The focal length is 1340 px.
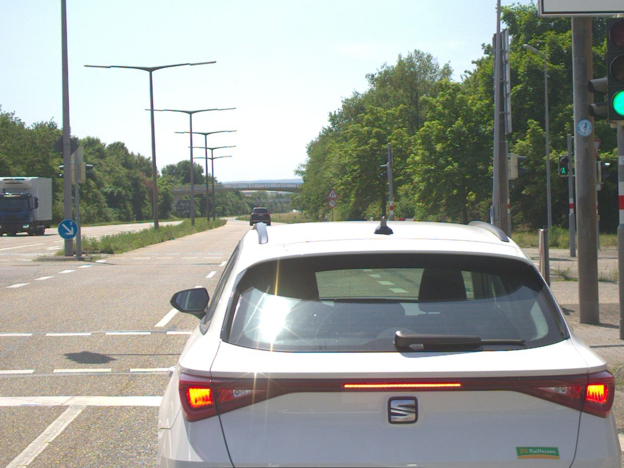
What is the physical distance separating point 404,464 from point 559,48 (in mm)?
58376

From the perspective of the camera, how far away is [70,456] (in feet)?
27.1

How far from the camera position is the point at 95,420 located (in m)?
9.49

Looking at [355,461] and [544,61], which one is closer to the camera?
[355,461]

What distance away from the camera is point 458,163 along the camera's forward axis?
2482 inches

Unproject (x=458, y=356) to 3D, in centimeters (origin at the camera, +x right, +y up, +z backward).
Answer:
(47, -39, -428)

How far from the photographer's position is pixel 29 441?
28.5ft

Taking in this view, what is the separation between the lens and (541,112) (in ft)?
200

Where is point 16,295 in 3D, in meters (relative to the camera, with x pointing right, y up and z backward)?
(-5.10, -1.05, -23.04)

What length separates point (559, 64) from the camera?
59.6 m

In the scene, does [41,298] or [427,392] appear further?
[41,298]

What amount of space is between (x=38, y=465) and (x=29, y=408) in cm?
221

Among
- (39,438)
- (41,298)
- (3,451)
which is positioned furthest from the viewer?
(41,298)

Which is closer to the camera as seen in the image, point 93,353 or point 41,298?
point 93,353

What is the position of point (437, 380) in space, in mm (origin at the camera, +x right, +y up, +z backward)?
(401, -464, -4283)

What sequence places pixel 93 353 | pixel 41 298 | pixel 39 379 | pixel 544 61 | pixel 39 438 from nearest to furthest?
1. pixel 39 438
2. pixel 39 379
3. pixel 93 353
4. pixel 41 298
5. pixel 544 61

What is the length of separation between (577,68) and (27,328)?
154 feet

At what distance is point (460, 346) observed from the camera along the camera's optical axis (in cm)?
433

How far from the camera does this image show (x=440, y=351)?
4.34 meters

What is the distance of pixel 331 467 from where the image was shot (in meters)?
4.23

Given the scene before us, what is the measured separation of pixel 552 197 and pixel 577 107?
4122mm

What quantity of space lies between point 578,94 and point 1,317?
4508cm

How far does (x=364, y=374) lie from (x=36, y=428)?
542 centimetres
